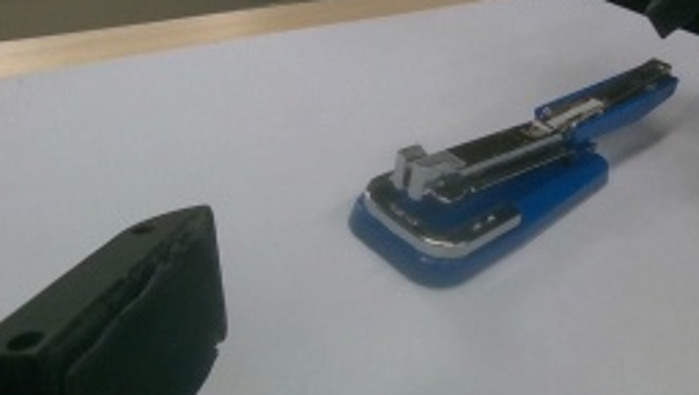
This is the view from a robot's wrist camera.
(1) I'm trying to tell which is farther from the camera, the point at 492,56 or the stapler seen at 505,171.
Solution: the point at 492,56
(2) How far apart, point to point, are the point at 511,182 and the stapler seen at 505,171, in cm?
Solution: 0.8 cm
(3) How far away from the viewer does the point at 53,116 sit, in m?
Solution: 0.303 m
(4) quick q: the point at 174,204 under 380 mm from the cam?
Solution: yes
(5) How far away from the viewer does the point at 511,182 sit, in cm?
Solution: 24.8 cm
